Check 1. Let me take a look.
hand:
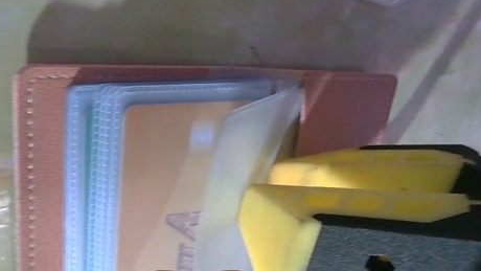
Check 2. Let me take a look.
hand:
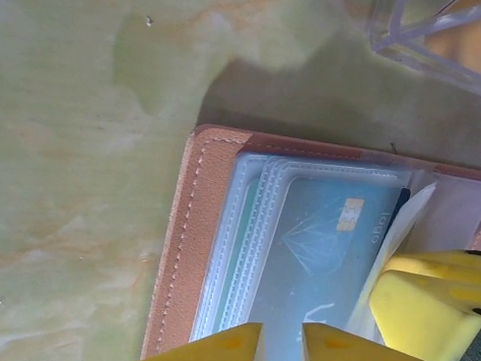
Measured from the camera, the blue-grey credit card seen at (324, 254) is 12.3cm away.
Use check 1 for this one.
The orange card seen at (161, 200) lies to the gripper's left.
